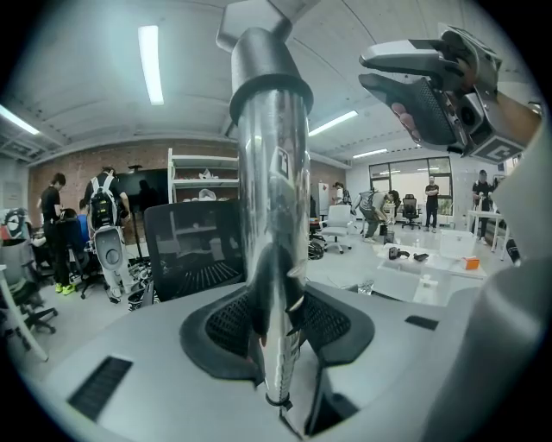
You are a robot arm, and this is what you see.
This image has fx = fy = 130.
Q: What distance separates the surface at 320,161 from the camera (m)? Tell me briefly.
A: It's 5.04m away.
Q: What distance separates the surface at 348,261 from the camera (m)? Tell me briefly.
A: It's 2.13m away.
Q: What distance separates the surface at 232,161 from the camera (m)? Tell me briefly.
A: It's 2.52m away.
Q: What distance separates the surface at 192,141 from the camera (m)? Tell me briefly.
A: It's 2.52m away.
